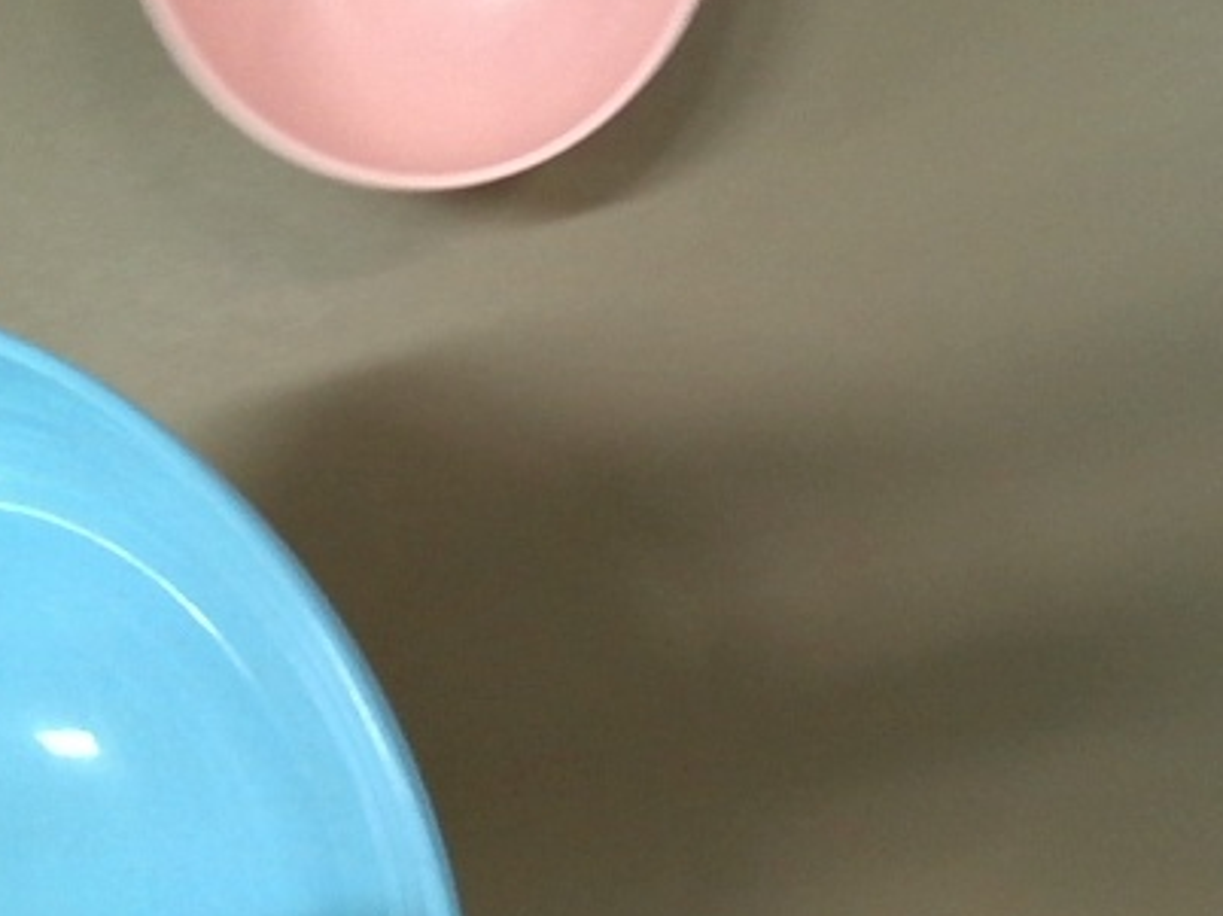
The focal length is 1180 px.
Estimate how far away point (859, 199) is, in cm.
31.8
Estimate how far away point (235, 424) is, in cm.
34.3
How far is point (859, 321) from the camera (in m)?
0.325
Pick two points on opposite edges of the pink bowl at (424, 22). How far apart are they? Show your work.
Actual size: about 11.6 cm
Edge pixels: (162, 38), (679, 38)
Apparent size = 679 - 162 = 517 px
